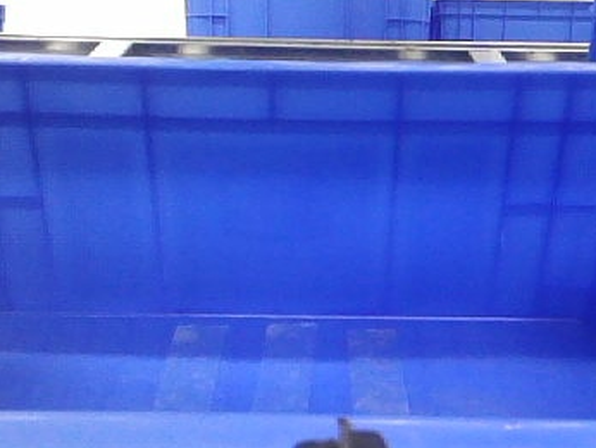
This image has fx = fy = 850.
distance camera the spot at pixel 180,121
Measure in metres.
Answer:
0.471 metres
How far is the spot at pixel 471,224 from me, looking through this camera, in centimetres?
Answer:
49.3 centimetres
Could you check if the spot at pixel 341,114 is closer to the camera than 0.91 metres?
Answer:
yes
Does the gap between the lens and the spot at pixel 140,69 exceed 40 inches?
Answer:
no
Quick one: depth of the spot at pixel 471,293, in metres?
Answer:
0.513 metres
